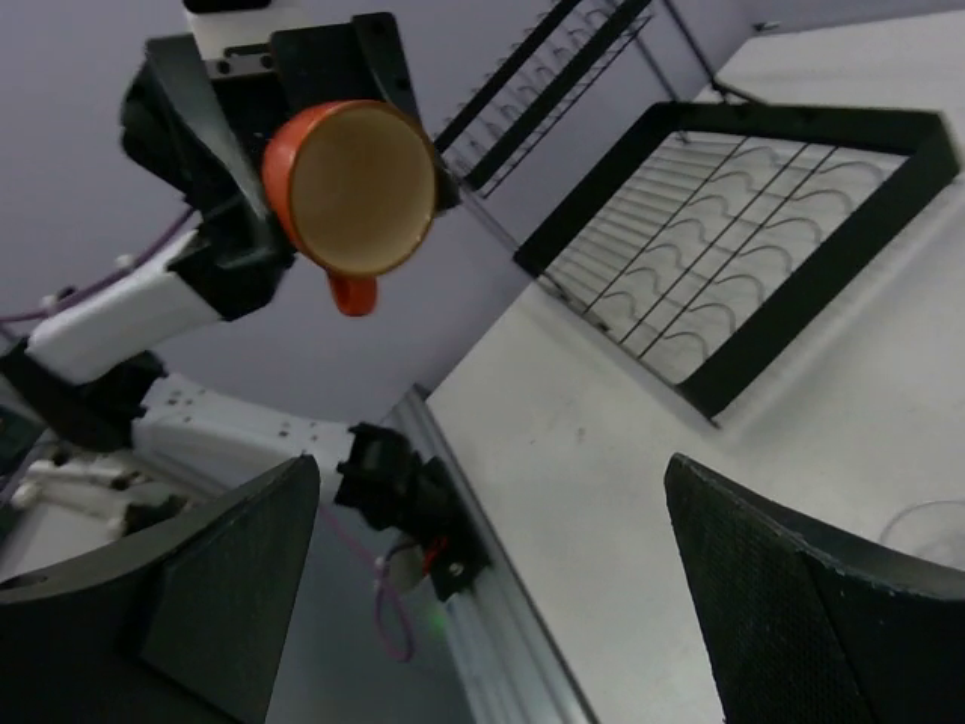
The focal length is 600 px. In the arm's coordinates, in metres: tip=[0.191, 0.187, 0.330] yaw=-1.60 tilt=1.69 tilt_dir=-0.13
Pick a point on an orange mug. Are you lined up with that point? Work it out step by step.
Orange mug: at (347, 169)
Where the gripper would land if lowered straight down: below the image
Offset right in the image ≈ -0.019 m
Offset up in the image ≈ 0.104 m
Image right, in the arm's axes = (cos(yaw), sin(yaw)) = (cos(-1.60), sin(-1.60)) = (-0.029, -1.000)
Image up, in the arm's axes = (-sin(yaw), cos(yaw)) = (1.000, -0.029)
Move = offset right × image right + offset up × image up = -0.019 × (-0.029, -1.000) + 0.104 × (1.000, -0.029) = (0.105, 0.016) m
Goal = tip + move = (0.191, 0.187) + (0.105, 0.016) = (0.296, 0.203) m
Length of the move = √(0.105² + 0.016²) = 0.106 m
Lined up (within 0.02 m)? 0.106 ≥ 0.02, so no
